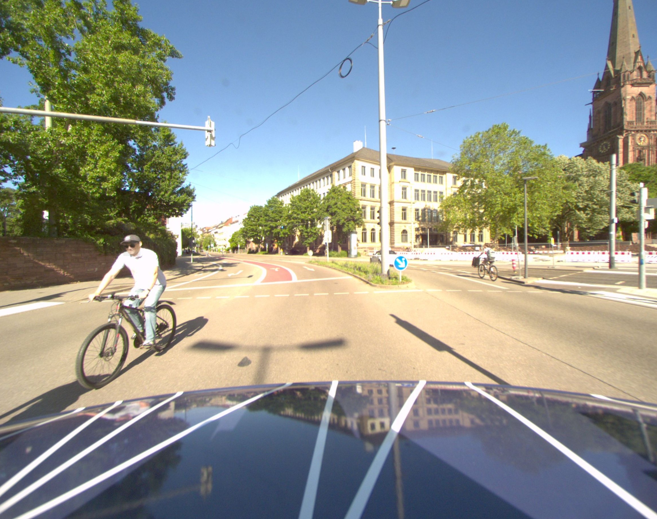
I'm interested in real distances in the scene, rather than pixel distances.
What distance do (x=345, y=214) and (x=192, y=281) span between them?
94.1 feet

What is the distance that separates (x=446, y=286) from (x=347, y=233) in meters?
35.7

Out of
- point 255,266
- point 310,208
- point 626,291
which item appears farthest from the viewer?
point 310,208

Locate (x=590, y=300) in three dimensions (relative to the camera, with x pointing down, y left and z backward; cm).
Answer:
(129, -817, -787)

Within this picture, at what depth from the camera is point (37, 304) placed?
978 centimetres

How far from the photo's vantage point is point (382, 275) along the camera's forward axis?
10.7 m

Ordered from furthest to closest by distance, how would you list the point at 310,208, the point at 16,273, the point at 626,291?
the point at 310,208 → the point at 16,273 → the point at 626,291

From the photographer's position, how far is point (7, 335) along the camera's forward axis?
20.5ft

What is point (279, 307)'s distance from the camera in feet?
25.6

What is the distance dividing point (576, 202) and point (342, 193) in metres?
39.6

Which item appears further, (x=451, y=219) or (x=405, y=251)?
(x=405, y=251)

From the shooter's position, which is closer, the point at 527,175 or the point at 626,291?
the point at 626,291

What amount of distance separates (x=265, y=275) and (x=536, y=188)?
40.0 metres

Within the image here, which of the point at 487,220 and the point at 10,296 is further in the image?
the point at 487,220

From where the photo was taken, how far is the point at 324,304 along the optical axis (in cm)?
802

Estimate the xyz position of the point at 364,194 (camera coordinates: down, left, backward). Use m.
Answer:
(-15.50, -8.64, -60.78)

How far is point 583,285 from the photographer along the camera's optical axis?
10.7m

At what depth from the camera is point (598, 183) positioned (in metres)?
35.8

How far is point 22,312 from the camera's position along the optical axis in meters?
8.63

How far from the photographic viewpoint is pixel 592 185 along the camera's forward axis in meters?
36.6

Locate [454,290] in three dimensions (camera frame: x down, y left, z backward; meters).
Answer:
(1.16, -4.81, -9.72)

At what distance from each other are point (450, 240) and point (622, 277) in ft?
161

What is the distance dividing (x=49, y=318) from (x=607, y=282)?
68.9ft
